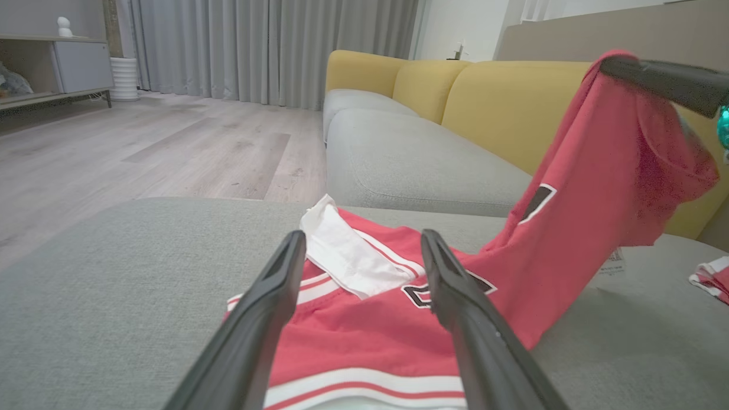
Let me know whether the yellow backrest at pixel (493, 104) is farther from the camera than 3000 mm. no
What distance separates the point at (515, 69) from the camera? 1096 mm
Find which of the point at (246, 225) and the point at (451, 261) lies farther from the camera. the point at (246, 225)
Tell me: the point at (285, 225) or the point at (412, 374), which is nearer the camera? the point at (412, 374)
Give me the direct distance from the yellow backrest at pixel (493, 104) to the point at (451, 261). 1249 mm
From this vantage point, how far off is the point at (170, 333)? 189 mm
